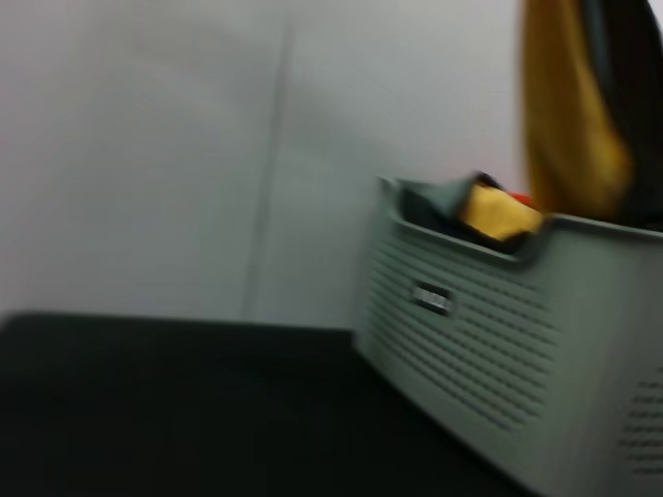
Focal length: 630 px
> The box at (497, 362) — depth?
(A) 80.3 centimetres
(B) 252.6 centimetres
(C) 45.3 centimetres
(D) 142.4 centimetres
(C)
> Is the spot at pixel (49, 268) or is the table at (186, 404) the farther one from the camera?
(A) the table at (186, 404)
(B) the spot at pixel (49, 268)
(B)
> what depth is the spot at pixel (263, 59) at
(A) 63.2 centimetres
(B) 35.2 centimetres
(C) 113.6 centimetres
(A)
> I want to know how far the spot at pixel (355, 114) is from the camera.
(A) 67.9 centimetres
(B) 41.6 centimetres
(A)
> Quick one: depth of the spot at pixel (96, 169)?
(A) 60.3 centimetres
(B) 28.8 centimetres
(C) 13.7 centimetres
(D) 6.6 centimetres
(A)
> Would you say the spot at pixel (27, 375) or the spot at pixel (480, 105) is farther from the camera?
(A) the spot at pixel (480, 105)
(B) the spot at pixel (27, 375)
(A)
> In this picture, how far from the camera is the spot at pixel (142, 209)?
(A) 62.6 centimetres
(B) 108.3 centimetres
(A)
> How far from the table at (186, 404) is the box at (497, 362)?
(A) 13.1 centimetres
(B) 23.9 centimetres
(B)
